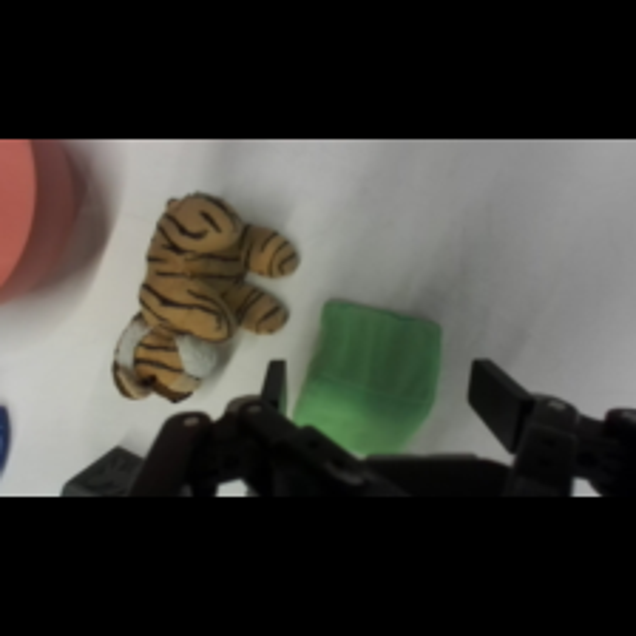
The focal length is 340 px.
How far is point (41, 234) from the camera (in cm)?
20.2
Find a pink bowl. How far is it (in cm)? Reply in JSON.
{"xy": [38, 211], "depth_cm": 19.4}
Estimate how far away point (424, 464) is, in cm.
8.4
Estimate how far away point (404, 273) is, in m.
0.236
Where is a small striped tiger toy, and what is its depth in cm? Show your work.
Position in the image: (194, 293)
Edge pixels: (143, 288), (278, 332)
Size in the image = sqrt((278 - 143)**2 + (332 - 288)**2) = 142 px
Physical size ~ 8.5 cm
Depth = focal length * physical size / size in the image = 340 * 8.5 / 142 = 20.4 cm
